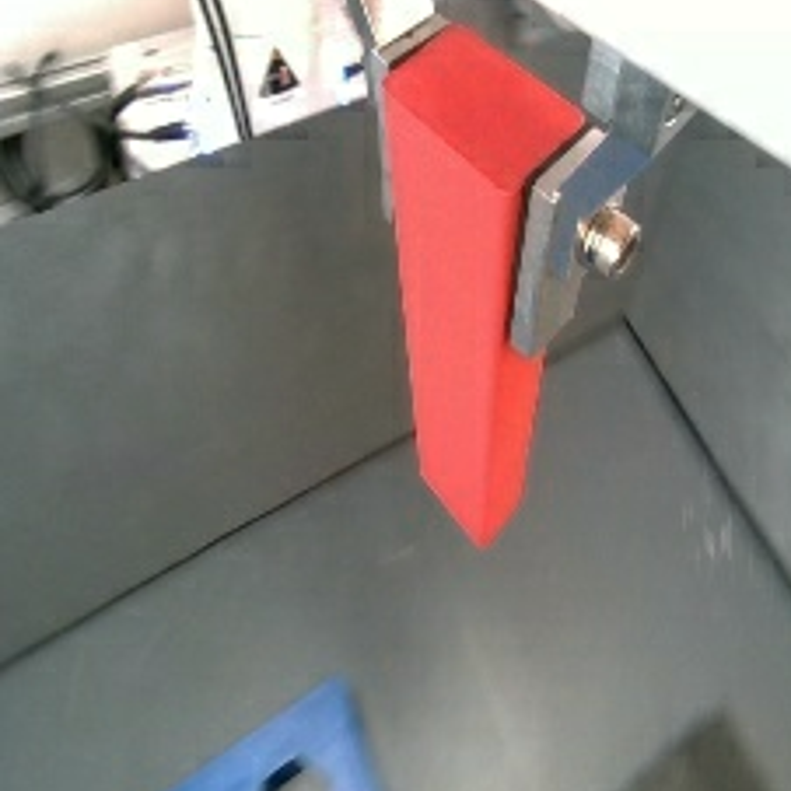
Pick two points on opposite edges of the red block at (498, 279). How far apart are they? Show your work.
Real size ≈ 14.6 cm
Opposite edges: (477, 41), (518, 498)
Apparent size = √((518 - 477)² + (498 - 41)²) = 459 px
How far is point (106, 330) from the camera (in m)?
0.370
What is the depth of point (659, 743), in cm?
38.8
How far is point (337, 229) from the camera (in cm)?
42.0
